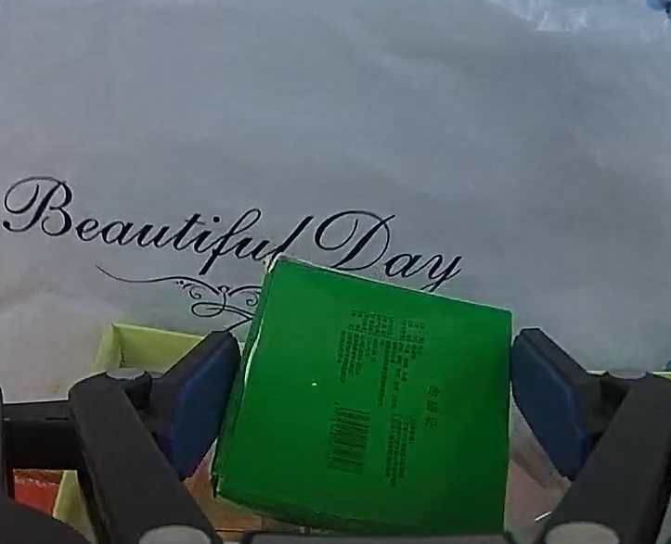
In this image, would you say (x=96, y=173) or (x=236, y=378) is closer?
(x=236, y=378)

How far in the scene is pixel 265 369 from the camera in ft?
0.46

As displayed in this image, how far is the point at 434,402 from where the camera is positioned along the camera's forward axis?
143mm

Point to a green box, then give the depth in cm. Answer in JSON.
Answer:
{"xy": [368, 401], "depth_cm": 14.1}

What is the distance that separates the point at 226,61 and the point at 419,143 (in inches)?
2.76

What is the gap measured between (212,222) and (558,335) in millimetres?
148

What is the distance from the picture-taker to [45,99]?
0.22 metres

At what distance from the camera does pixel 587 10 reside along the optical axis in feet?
0.67

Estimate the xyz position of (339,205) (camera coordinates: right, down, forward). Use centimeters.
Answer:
(0.1, -2.3, 24.3)

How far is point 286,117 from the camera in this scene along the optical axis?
224 mm

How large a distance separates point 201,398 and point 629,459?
76 mm

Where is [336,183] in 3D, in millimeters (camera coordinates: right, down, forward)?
(0, -30, 238)

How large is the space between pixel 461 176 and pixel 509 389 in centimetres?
10.8

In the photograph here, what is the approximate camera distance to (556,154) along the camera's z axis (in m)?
0.23

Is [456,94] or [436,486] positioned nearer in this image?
[436,486]

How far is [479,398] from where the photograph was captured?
0.476 ft

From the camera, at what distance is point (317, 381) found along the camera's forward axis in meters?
0.14
